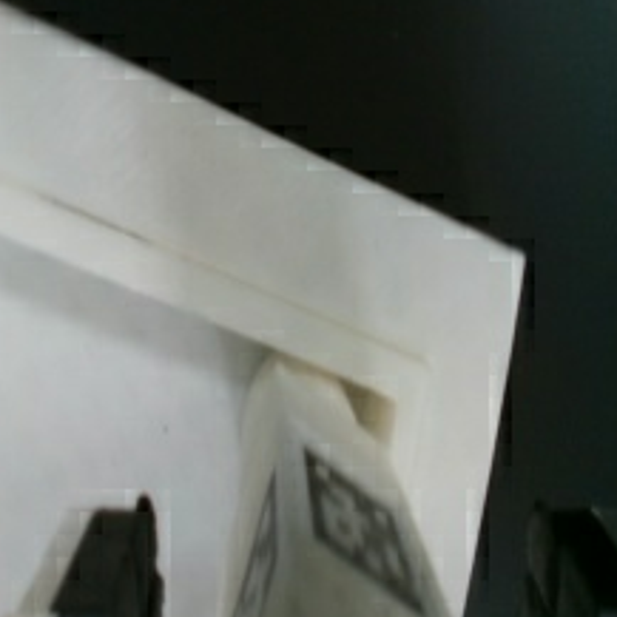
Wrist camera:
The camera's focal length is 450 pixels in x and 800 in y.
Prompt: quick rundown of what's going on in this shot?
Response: A white panel with a raised rim lies against a dark background. A white part with black-and-white square markers sits near an opening by the panel's corner. Dark gripper fingers show at the lower edges, and the picture is a bit blurry.

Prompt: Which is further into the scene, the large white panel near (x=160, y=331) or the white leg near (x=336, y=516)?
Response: large white panel

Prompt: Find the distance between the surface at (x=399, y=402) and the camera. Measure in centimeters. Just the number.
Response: 10.9

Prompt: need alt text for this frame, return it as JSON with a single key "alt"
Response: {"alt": "Wrist camera view of a white part with black-and-white square markers at the corner of a white panel, against a dark background"}

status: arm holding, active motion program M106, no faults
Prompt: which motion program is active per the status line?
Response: The active motion program is M106.

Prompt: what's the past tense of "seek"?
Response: The past tense of "seek" is "sought".

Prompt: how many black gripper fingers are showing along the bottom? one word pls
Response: Two

